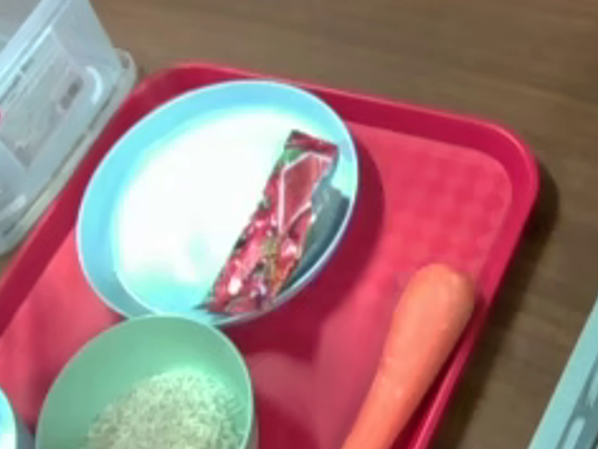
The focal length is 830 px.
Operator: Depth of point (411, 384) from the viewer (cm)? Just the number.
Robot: 40.4
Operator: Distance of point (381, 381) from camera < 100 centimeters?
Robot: Yes.
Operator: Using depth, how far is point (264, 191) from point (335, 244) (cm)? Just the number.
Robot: 6.0
